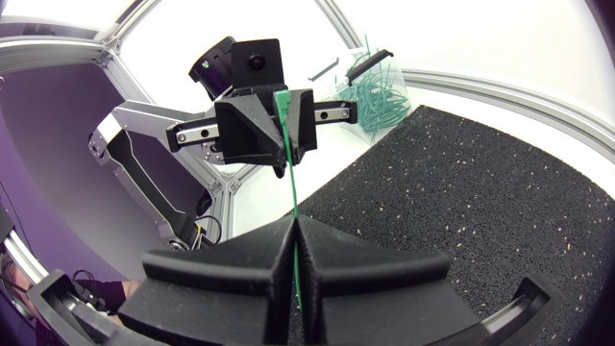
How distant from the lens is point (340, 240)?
62 mm

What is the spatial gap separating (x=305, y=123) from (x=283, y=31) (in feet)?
2.115

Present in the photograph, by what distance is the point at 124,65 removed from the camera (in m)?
0.549

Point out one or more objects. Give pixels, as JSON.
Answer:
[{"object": "strap", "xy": [284, 125]}]

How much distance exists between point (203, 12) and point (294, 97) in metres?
0.714

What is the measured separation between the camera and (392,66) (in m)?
0.405

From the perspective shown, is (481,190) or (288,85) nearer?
(481,190)

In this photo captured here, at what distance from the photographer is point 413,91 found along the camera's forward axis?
21.02 inches

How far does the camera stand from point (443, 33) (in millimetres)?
350

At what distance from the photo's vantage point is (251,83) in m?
0.180

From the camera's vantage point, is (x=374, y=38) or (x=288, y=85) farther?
(x=288, y=85)

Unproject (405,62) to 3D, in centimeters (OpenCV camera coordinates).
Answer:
(33.2, -30.6, 56.7)

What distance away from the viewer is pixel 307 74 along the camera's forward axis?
739 millimetres

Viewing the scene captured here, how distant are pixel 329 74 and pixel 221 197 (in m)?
0.540

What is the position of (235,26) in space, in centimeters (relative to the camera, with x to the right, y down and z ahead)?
(-21.3, -46.2, 61.8)

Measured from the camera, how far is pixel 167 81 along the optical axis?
25.08 inches

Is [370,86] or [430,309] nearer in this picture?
[430,309]

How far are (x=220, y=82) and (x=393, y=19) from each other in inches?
20.40
